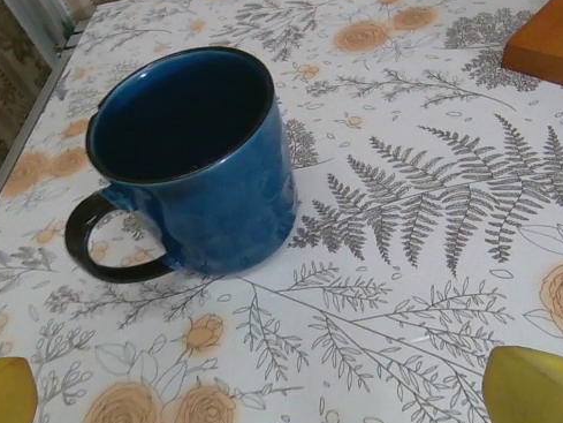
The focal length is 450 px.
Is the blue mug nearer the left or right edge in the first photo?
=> Left
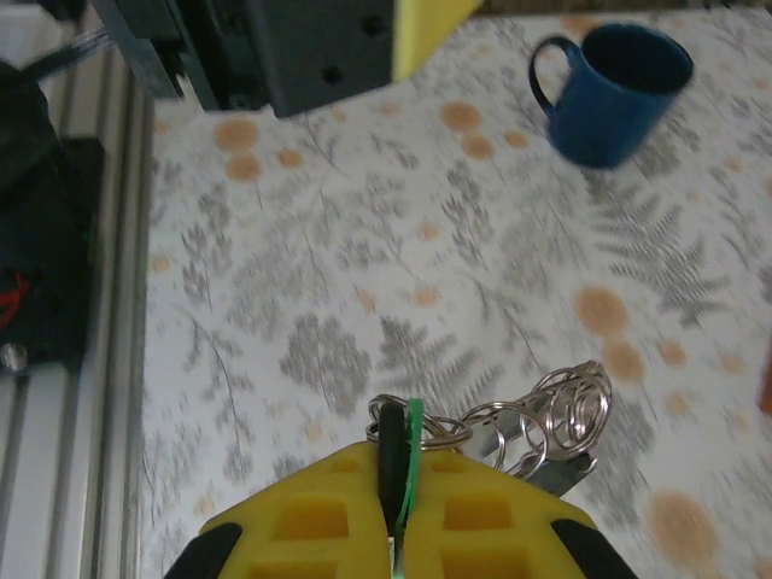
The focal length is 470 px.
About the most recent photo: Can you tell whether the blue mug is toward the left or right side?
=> Right
